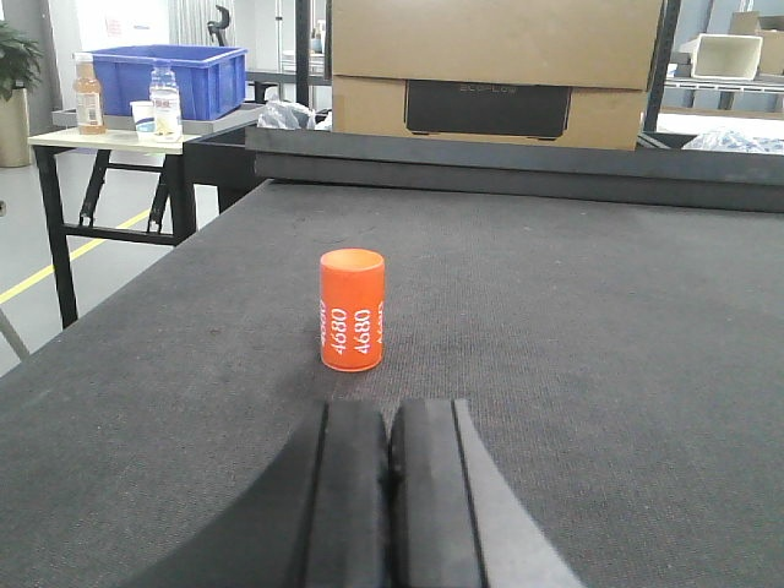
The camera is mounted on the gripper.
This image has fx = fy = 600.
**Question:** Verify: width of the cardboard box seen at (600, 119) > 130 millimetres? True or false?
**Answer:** False.

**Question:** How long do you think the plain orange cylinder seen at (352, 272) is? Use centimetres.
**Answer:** 8.8 centimetres.

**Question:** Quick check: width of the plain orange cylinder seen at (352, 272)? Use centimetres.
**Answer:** 4.4 centimetres.

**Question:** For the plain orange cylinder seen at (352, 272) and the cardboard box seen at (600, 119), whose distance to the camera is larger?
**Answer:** The cardboard box.

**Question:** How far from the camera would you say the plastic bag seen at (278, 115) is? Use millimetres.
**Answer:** 1431 millimetres.

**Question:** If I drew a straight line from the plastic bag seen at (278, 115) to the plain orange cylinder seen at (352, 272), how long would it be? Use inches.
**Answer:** 43.5 inches.

